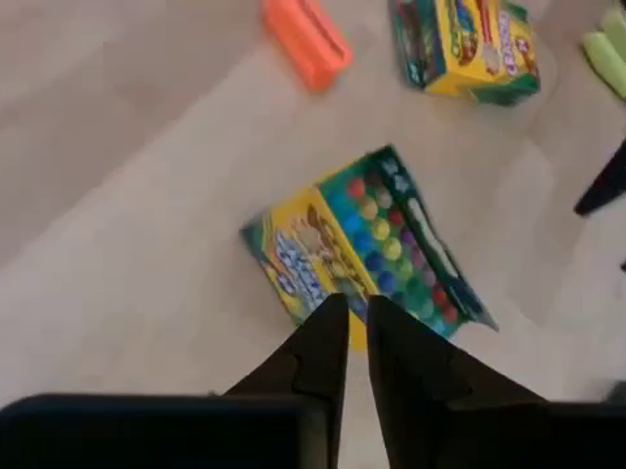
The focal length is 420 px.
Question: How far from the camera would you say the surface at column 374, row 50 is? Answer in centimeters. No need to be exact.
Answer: The camera is 29 centimeters from the surface at column 374, row 50.

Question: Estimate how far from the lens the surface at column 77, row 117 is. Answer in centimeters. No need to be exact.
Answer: The camera is 20 centimeters from the surface at column 77, row 117.

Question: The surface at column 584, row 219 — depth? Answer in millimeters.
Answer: 364 millimeters.

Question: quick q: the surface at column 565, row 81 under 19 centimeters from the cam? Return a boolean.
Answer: False

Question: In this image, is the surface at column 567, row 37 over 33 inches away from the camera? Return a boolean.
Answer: False

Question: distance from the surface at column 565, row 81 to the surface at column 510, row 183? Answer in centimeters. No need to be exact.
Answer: Approximately 14 centimeters.

